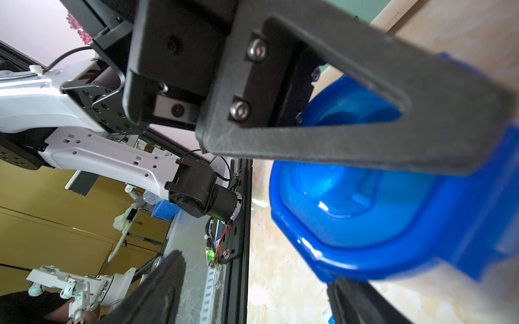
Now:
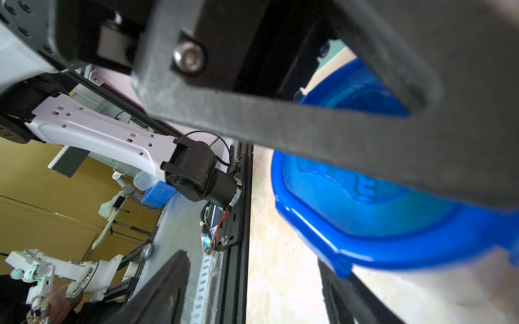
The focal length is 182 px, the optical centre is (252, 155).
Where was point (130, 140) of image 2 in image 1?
[135, 163]
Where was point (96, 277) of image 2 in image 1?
[111, 290]
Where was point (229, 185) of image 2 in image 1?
[229, 199]
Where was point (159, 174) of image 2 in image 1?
[163, 193]
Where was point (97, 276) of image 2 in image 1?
[112, 290]
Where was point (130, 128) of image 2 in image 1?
[135, 151]
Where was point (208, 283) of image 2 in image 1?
[212, 296]
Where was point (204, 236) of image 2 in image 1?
[208, 250]
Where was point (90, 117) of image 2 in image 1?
[98, 143]
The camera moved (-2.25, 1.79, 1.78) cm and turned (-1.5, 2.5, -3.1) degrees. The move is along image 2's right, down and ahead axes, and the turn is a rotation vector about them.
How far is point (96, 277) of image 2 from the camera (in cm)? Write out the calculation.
Match in image 1: (111, 290)
Lens distortion: small, but non-square pixels can throw off triangulation
Estimated depth: about 73.7 cm
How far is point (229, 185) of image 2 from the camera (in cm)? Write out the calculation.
Match in image 1: (229, 199)
Lens distortion: small
With the camera's turn undone = (229, 199) rotated by (1.5, -2.5, 3.1) degrees = (219, 193)
Disparity in x = 219 - 229 = -10 px
Pixels from centre = 219 - 252 = -33 px
Depth = (focal length * move right - pixels from centre * move ahead) / disparity = (182 * (-2.25) - (-33) * 1.78) / (-10) = (-409.5 - (-58.74)) / (-10) = -350.76 / (-10) = 35.1 cm
